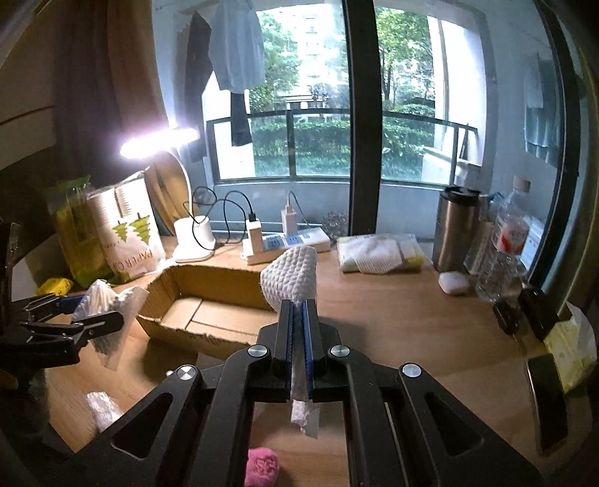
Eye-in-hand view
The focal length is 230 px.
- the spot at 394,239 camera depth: 17.7 inches
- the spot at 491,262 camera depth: 11.5 inches
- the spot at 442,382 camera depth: 8.3 inches
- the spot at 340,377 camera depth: 2.8 inches
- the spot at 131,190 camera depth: 14.8 inches
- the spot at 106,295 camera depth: 6.5 inches
